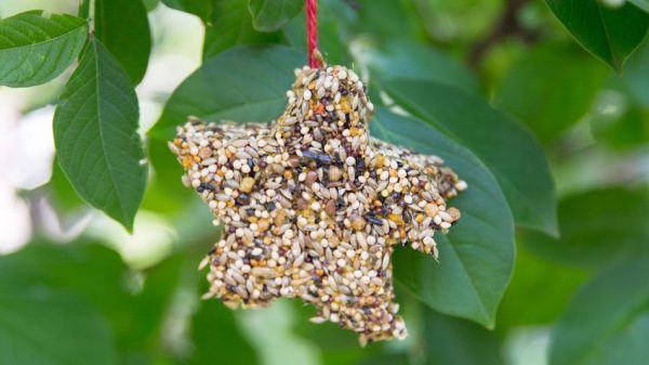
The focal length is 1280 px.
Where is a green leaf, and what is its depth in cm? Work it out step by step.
Pixel: (467, 240)
Endpoints: (426, 124), (485, 325)
Apparent size = √((485 − 426)² + (325 − 124)²) = 209 px
Real size ≈ 6.5 cm
Distance = focal length × real size ÷ apparent size = 1280 × 6.5 ÷ 209 = 39.8 cm
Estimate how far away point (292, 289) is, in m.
0.382
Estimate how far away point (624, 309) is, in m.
0.512
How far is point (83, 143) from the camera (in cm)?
38.4
